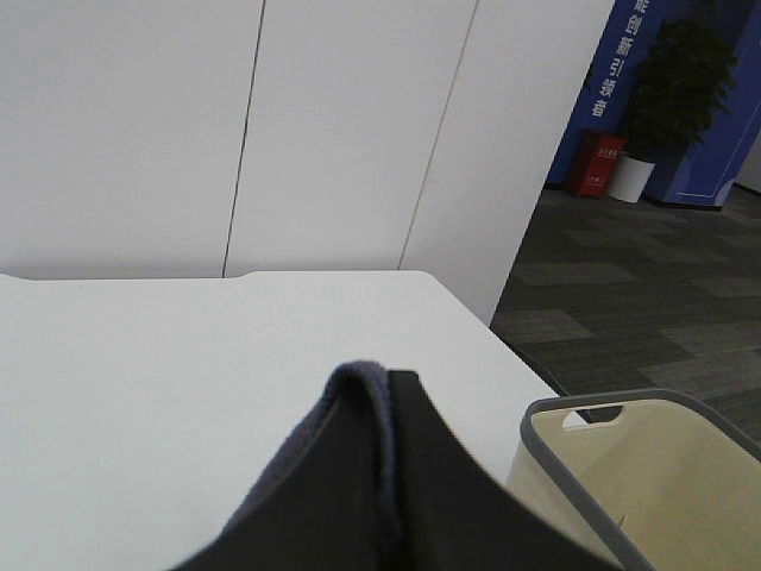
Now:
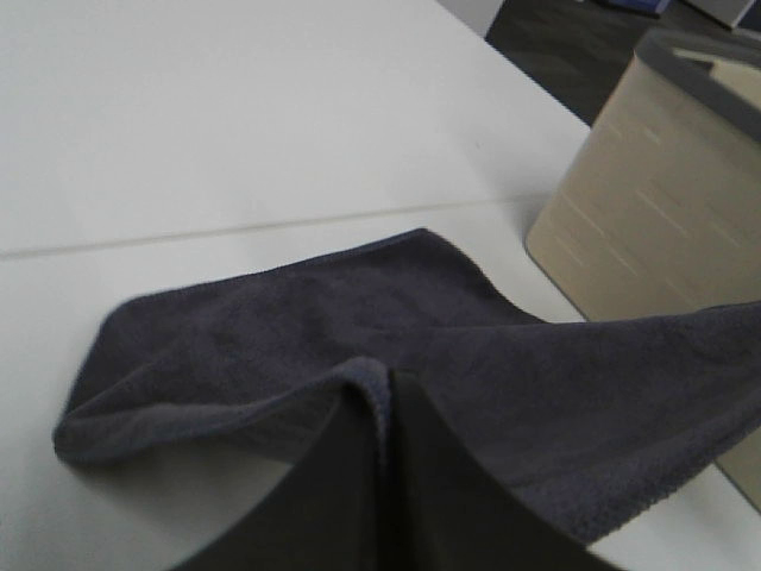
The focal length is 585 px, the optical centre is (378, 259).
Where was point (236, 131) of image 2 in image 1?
[227, 477]
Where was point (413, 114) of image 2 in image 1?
hidden
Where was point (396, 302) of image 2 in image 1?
out of view
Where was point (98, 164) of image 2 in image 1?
[107, 535]
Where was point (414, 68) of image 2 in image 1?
hidden
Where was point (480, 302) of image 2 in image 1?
out of view
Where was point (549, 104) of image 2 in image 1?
[535, 388]
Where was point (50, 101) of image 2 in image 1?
[85, 473]
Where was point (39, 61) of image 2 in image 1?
[86, 432]
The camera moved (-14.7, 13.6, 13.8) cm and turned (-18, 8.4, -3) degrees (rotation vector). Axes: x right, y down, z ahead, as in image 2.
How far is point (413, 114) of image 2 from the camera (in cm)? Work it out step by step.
Match in image 1: hidden, so can't triangulate
Depth ~ 68.9 cm
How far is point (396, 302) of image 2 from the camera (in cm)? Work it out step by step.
Match in image 1: out of view, so can't triangulate
Depth ~ 42.2 cm
